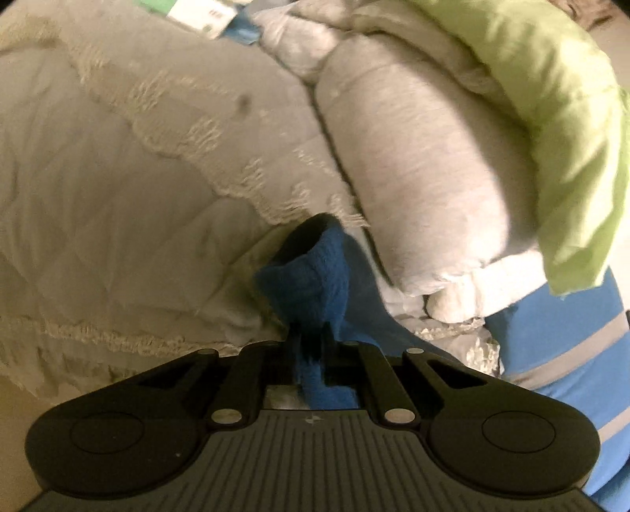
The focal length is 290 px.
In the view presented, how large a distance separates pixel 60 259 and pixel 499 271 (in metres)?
0.437

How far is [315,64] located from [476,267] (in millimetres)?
313

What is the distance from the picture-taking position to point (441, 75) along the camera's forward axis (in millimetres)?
207

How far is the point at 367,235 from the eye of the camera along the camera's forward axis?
0.911 ft

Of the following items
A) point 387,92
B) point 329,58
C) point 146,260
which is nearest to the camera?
point 146,260

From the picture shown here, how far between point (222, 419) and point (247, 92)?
0.242 meters

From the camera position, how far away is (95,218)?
0.392 ft

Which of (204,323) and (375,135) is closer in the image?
(204,323)

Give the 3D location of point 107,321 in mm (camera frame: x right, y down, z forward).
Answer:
(-111, 31, 129)

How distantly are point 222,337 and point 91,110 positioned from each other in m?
0.154

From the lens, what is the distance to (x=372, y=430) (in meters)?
0.056

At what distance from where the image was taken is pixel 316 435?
0.181 feet

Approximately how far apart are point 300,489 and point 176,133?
0.177m

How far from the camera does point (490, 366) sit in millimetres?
417

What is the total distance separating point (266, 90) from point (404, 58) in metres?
0.140

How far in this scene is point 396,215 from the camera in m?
0.248

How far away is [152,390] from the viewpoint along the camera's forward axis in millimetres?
64

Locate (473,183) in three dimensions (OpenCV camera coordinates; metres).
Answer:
(0.129, -0.065, 0.205)

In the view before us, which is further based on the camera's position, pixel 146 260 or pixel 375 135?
pixel 375 135

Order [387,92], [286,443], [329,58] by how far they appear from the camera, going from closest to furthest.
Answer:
[286,443] < [387,92] < [329,58]

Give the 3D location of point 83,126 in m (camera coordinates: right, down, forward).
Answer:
(-0.121, -0.073, 0.106)

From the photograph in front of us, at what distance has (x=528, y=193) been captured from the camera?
0.187 metres

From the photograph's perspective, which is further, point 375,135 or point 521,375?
point 521,375
